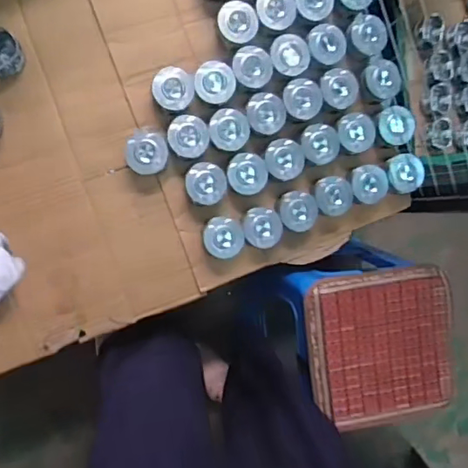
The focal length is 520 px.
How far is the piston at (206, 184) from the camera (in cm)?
95.5
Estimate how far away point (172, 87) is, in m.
0.92
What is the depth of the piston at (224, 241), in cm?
96.9
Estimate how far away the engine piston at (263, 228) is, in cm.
98.8
